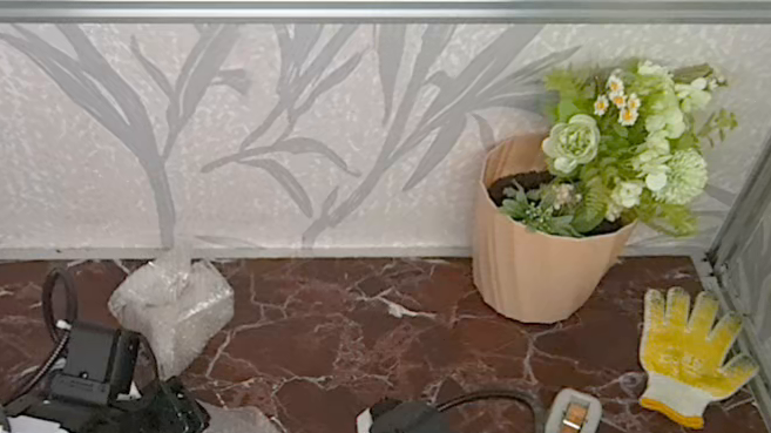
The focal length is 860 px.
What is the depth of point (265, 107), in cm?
108.9
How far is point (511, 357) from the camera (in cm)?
112.4
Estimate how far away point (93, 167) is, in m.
1.160
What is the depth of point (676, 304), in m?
1.174
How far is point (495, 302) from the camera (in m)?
1.144
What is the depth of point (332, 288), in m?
1.197
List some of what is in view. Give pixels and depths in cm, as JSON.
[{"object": "yellow work glove", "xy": [683, 356], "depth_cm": 111.0}, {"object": "terracotta flower pot", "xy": [511, 255], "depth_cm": 105.2}, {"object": "green white artificial flowers", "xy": [624, 144], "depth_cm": 96.7}]
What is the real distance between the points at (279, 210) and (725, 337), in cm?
61.9
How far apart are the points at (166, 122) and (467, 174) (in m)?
0.410
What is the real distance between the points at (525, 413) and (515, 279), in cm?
16.7
